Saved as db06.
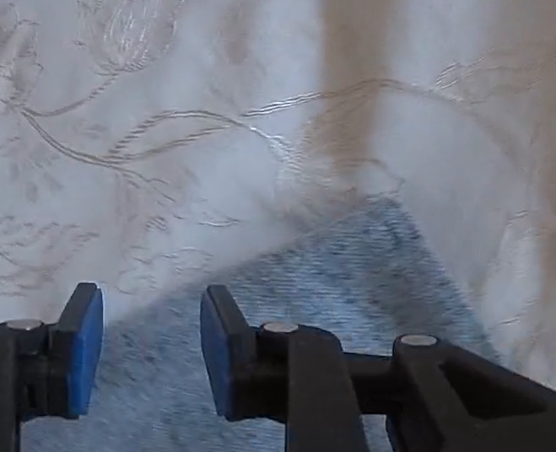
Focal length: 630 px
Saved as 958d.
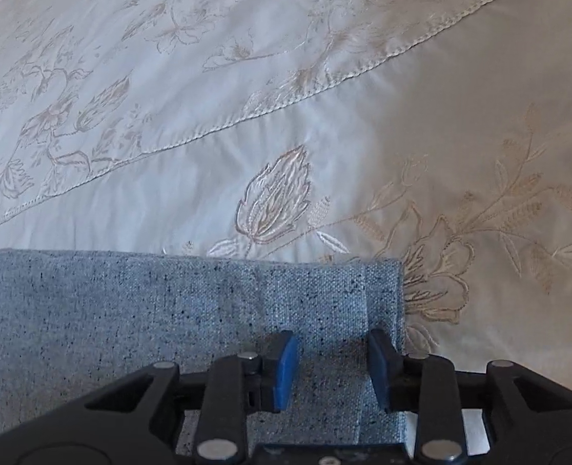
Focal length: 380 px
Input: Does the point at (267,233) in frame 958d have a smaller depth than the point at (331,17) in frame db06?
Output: Yes
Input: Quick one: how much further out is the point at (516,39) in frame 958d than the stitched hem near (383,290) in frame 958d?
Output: 1.2 in
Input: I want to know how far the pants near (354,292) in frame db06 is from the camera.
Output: 8.0 in
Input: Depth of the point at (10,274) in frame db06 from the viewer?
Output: 8.9 in
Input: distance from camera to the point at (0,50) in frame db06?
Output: 9.9 in
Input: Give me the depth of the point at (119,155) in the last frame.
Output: 10.3 in
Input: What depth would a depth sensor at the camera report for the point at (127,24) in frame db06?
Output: 9.5 in
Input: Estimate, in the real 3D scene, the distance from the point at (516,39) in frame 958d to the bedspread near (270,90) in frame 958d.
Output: 6.2 in
